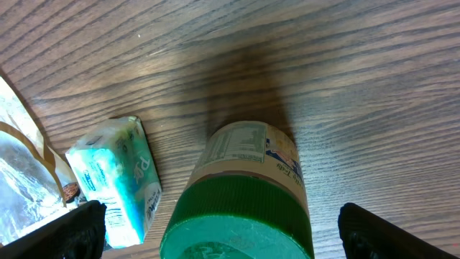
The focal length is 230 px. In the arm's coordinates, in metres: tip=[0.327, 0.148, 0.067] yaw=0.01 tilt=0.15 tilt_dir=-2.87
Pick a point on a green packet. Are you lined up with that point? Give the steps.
Green packet: pixel (109, 155)
Spot straight below the gripper: (227, 213)
Offset right in the picture ≈ -0.071 m
Offset up in the picture ≈ 0.002 m
Picture right, in the arm's axes = (cos(yaw), sin(yaw)) = (cos(0.01), sin(0.01)) = (1.000, 0.010)
Picture up, in the arm's axes = (-sin(yaw), cos(yaw)) = (-0.010, 1.000)
Move = offset right × picture right + offset up × picture up = -0.071 × (1.000, 0.010) + 0.002 × (-0.010, 1.000) = (-0.071, 0.001) m
Target = tip + move = (0.327, 0.148) + (-0.071, 0.001) = (0.256, 0.149) m
Distance to move = √((-0.071)² + 0.001²) = 0.071 m
Lined up (within 0.02 m)? 0.071 ≥ 0.02, so no
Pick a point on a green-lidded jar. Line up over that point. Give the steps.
Green-lidded jar: pixel (240, 219)
Spot straight below the gripper: (227, 213)
Offset right in the picture ≈ 0.006 m
Offset up in the picture ≈ 0.011 m, ignoring height (the point only appears below the landing spot because of the viewpoint)
Picture right, in the arm's axes = (cos(yaw), sin(yaw)) = (cos(0.01), sin(0.01)) = (1.000, 0.010)
Picture up, in the arm's axes = (-sin(yaw), cos(yaw)) = (-0.010, 1.000)
Move = offset right × picture right + offset up × picture up = 0.006 × (1.000, 0.010) + 0.011 × (-0.010, 1.000) = (0.006, 0.011) m
Target = tip + move = (0.327, 0.148) + (0.006, 0.011) = (0.333, 0.159) m
Distance to move = √(0.006² + 0.011²) = 0.013 m
Lined up before the move (within 0.02 m)? 0.013 < 0.02, so yes
